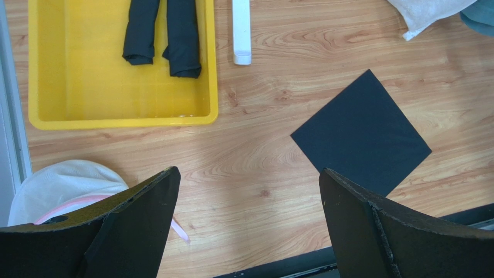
Would moving the gripper ahead by 450 mm leave its fingertips short of the yellow bin at (93, 92)? -> Nope.
With the gripper held still, toward which side of the image should the dark cloth at (359, 139) be moved to come in line with it? -> left
Suppose the gripper doesn't move. Would the yellow bin at (93, 92) need to move left to come in line with it? -> Nope.
Toward the yellow bin at (93, 92), does the dark cloth at (359, 139) need to move up or down in the image? -> up
Quick check: if the gripper pushes 500 mm straight ahead, do the fingertips go beyond the dark cloth at (359, 139)? -> Yep.
